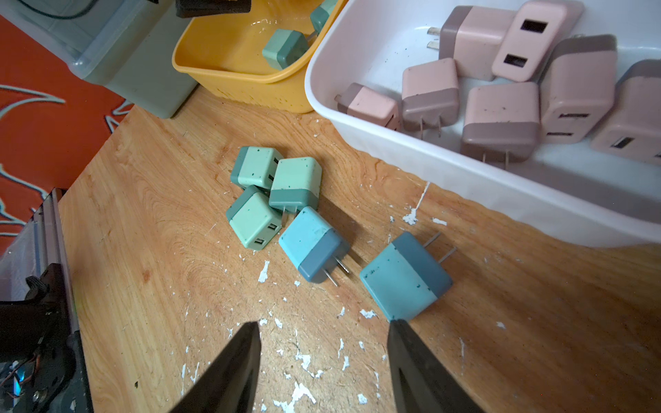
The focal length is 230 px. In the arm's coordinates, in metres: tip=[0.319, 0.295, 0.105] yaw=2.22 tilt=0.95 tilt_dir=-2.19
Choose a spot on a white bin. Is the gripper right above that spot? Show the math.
White bin: pixel (593, 212)
Spot straight below the gripper: (370, 325)
Offset right in the picture: about 0.108 m
Offset up in the picture: about 0.042 m
Picture right, in the arm's axes = (cos(yaw), sin(yaw)) = (cos(2.22), sin(2.22)) = (-0.605, 0.797)
Picture up, in the arm's axes = (-sin(yaw), cos(yaw)) = (-0.797, -0.605)
Move = offset right * picture right + offset up * picture up = 0.108 * (-0.605, 0.797) + 0.042 * (-0.797, -0.605) = (-0.099, 0.061) m
Goal = tip + move = (0.319, 0.295) + (-0.099, 0.061) = (0.220, 0.356) m
Length of the move = sqrt((-0.099)^2 + 0.061^2) = 0.116 m
Lined up (within 0.02 m)? 0.116 >= 0.02, so no
